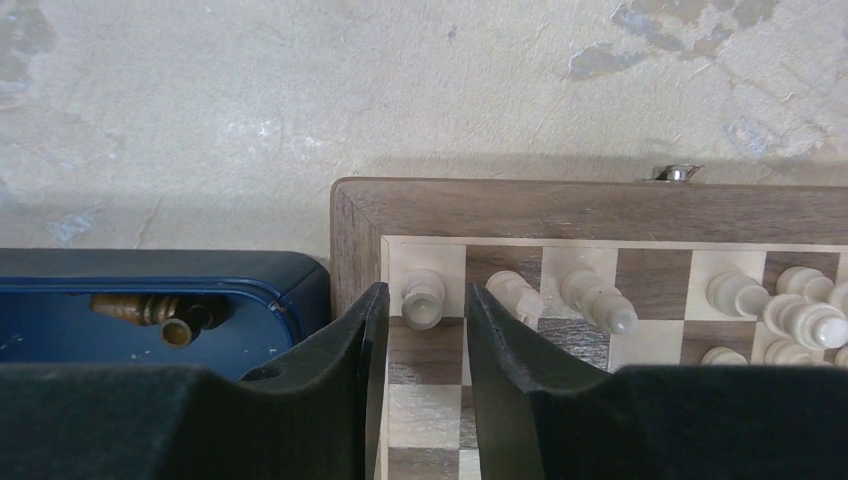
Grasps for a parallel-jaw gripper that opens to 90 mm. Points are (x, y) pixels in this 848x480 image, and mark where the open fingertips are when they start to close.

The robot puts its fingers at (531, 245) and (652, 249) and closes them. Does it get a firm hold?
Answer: No

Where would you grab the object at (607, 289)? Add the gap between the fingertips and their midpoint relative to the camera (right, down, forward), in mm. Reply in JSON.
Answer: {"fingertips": [[526, 290], [645, 297]], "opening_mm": 46, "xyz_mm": [58, 18, 164]}

